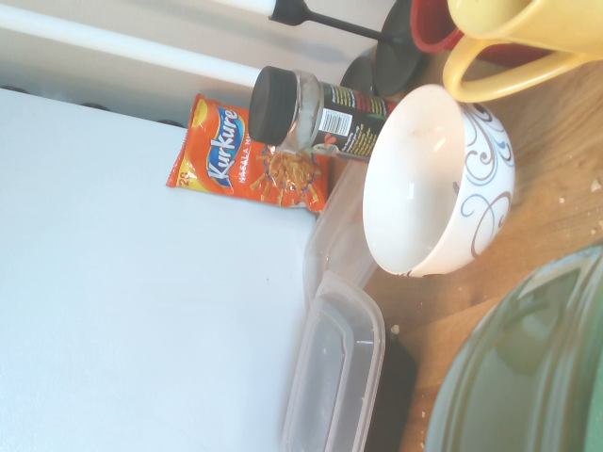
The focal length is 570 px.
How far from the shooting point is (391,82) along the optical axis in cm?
56.3

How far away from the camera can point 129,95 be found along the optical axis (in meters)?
0.753

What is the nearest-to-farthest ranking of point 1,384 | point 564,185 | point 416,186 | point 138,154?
1. point 564,185
2. point 416,186
3. point 1,384
4. point 138,154

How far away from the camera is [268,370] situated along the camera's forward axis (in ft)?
2.283

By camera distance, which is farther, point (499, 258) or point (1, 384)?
point (1, 384)

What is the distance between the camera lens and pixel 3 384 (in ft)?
1.952

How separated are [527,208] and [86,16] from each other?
529mm

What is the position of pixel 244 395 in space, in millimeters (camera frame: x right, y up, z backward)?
(-69, -207, -677)

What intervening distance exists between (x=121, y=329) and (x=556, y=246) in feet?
1.563

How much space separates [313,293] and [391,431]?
9.93 inches

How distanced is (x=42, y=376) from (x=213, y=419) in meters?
0.189

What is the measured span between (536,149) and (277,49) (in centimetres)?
40.2

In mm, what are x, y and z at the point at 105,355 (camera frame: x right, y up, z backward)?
(-217, -149, -636)

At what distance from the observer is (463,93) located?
32.4 cm

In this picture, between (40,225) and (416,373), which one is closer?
(416,373)

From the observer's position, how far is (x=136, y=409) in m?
0.630

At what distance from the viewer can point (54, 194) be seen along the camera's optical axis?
0.668 m

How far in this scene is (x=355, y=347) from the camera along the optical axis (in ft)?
1.516

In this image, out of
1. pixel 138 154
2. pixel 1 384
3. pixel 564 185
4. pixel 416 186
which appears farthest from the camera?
pixel 138 154

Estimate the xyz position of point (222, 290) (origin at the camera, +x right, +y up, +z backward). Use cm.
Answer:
(-9.8, -8.6, -70.3)

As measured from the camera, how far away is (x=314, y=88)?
0.463 m

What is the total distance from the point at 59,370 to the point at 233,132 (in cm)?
33.5

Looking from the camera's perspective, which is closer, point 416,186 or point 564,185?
point 564,185
